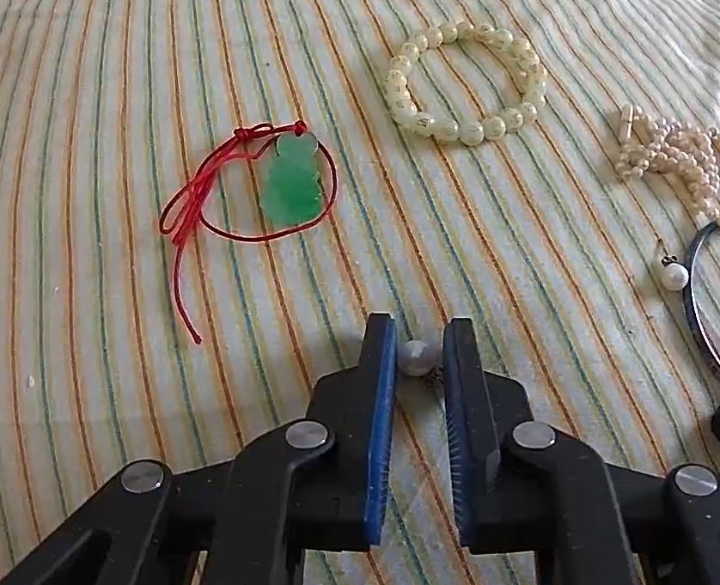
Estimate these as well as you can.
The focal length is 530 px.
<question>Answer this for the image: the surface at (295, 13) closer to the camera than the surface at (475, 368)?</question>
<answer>nope</answer>
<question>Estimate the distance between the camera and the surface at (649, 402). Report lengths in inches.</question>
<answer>Roughly 4.9 in.</answer>
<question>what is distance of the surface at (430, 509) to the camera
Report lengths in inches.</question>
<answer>It's about 4.4 in away.</answer>
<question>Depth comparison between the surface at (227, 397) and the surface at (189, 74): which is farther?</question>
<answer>I'd go with the surface at (189, 74).</answer>
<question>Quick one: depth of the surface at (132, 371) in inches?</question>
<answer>Estimated at 4.8 in.</answer>
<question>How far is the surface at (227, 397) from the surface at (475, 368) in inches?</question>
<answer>I get 2.3 in.</answer>
